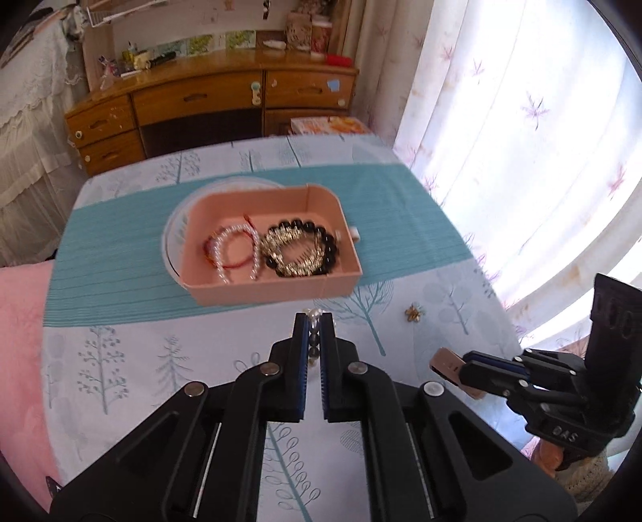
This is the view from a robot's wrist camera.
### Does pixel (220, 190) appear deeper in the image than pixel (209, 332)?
Yes

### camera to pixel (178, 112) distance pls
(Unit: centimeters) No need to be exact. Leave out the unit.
68

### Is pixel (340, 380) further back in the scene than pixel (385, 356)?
No

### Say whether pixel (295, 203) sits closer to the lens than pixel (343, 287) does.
No

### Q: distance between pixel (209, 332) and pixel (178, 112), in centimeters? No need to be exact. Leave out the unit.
83

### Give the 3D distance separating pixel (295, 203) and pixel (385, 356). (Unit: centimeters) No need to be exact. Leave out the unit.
21

